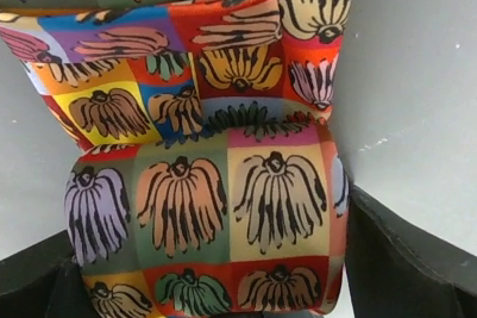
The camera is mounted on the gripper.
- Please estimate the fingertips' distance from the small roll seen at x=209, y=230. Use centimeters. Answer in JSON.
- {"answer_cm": 5.8}
